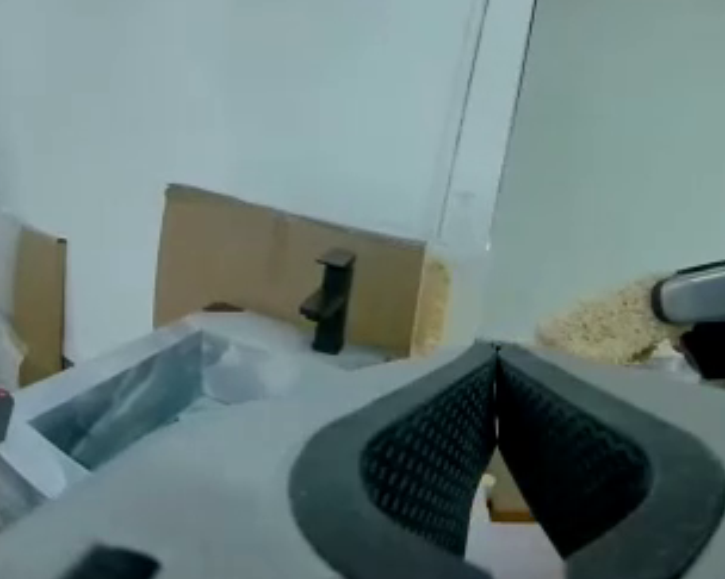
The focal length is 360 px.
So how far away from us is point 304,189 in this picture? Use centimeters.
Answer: 73.6 centimeters
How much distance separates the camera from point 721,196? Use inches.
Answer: 27.4 inches
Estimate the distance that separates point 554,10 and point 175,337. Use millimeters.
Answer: 1153 millimeters
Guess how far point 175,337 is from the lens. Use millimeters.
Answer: 613 millimeters
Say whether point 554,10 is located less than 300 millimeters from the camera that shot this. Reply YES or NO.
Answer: NO
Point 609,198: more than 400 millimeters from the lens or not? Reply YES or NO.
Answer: YES
